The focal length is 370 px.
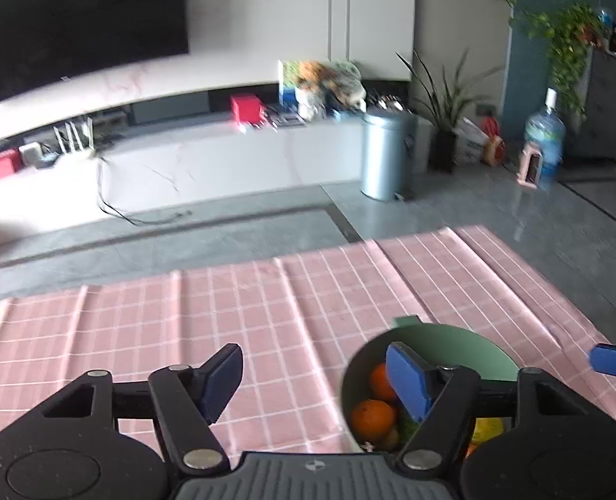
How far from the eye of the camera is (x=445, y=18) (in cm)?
176.2

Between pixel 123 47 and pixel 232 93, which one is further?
pixel 232 93

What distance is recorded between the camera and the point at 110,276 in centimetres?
125.7

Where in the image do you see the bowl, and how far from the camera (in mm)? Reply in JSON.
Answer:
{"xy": [463, 346], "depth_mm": 380}

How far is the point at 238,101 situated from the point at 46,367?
156.0cm

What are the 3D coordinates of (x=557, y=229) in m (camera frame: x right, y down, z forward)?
(1.201, -0.106, 1.510)

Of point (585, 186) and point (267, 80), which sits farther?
point (585, 186)

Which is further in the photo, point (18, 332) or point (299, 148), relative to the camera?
point (299, 148)

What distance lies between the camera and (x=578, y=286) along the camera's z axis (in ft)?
3.820

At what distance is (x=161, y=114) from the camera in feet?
5.574

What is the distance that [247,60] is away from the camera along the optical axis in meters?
1.644

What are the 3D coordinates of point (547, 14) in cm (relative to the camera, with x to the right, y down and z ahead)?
(156.4, -157.3, 171.0)

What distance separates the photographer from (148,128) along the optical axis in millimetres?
1700

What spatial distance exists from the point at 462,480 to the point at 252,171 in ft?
5.693

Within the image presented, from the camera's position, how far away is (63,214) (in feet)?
4.948

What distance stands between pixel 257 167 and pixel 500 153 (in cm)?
155.5

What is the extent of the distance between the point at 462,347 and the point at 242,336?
0.280 m

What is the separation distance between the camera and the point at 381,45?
5.794 ft
